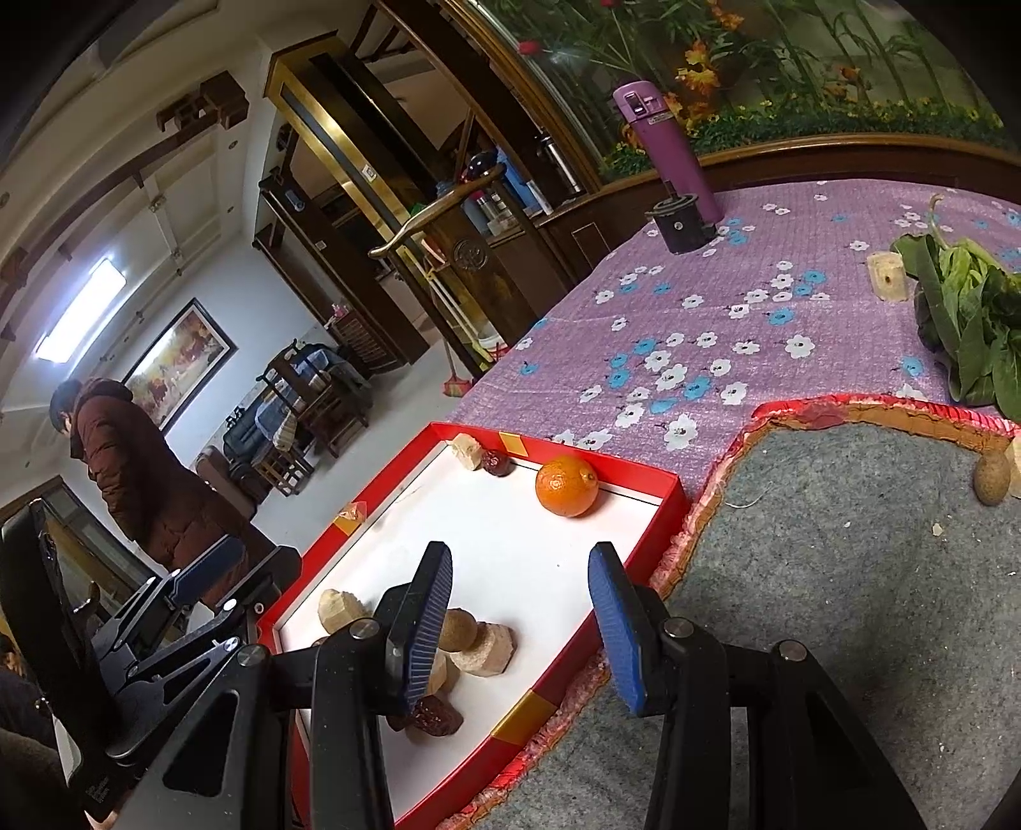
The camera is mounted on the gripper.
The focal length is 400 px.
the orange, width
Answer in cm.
3.6 centimetres
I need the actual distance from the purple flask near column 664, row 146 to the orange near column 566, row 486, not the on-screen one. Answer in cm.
48.1 centimetres
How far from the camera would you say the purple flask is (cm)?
37.1 centimetres
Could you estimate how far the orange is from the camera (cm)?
21.1 centimetres
